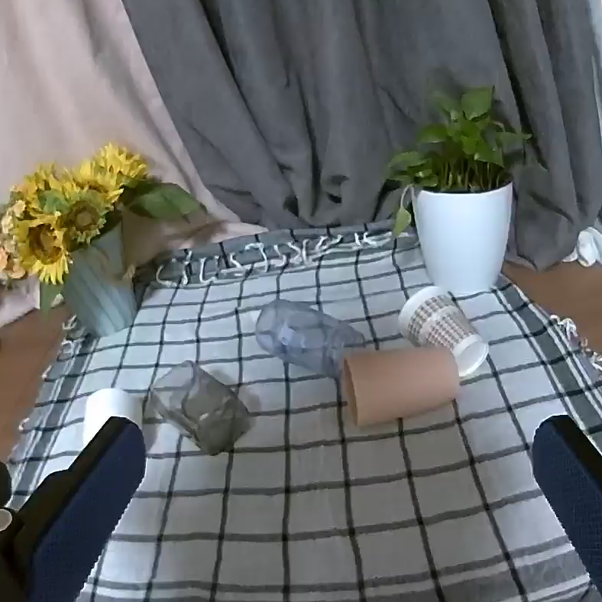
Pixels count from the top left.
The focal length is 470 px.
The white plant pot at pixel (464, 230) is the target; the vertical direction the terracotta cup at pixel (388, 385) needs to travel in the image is up.
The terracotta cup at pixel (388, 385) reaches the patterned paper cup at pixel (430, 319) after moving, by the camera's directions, 5.5 centimeters to the right, 5.6 centimeters up and 7.9 centimeters forward.
